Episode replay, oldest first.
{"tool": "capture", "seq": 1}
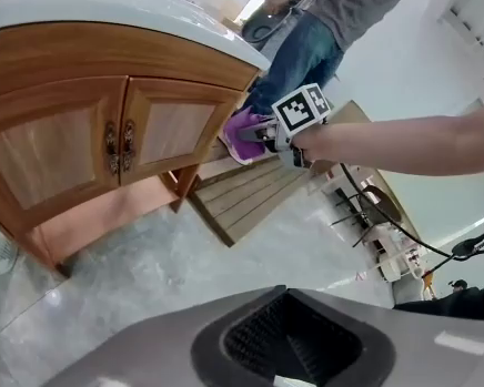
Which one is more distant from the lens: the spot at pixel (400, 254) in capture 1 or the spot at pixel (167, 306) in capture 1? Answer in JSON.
{"result": "spot at pixel (400, 254) in capture 1"}
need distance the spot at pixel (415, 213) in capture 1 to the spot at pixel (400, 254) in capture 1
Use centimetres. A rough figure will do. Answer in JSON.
{"result_cm": 96}
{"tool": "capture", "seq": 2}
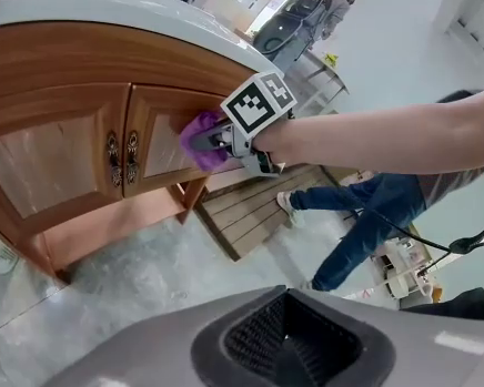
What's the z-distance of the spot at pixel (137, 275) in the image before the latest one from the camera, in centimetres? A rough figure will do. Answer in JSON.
{"result_cm": 67}
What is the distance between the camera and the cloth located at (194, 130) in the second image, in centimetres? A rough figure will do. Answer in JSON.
{"result_cm": 33}
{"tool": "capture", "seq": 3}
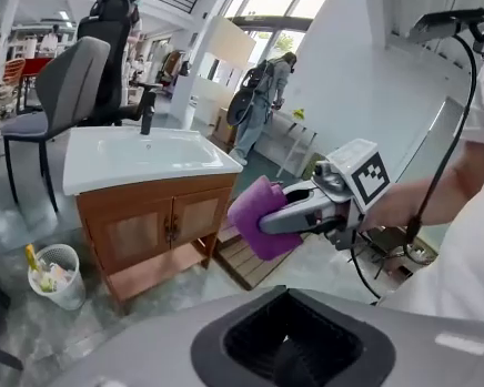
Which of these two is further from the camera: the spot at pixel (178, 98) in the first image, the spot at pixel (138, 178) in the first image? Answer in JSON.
{"result": "spot at pixel (138, 178) in the first image"}
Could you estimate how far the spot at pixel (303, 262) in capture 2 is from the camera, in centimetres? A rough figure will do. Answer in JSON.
{"result_cm": 120}
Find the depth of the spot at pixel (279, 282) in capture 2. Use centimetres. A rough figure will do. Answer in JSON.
{"result_cm": 99}
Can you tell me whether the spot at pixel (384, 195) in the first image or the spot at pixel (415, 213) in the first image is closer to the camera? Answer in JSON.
{"result": "spot at pixel (384, 195) in the first image"}
